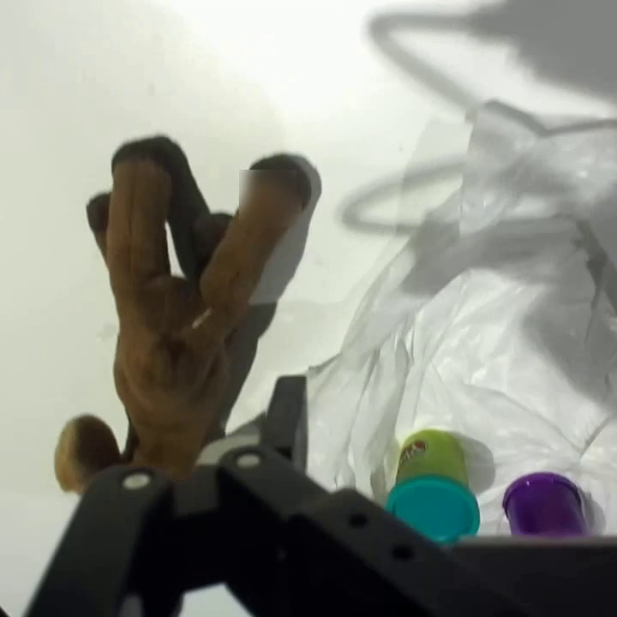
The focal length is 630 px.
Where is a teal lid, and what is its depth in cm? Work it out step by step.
Location: (430, 502)
Opposite edges: (395, 486), (477, 527)
Size in the image = sqrt((477 - 395)^2 + (527 - 486)^2) = 92 px
True size ≈ 5.0 cm
Distance = focal length * true size / size in the image = 630 * 5.0 / 92 = 34.2 cm
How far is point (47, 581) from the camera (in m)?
0.085
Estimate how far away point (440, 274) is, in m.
0.318
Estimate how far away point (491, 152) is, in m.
0.284
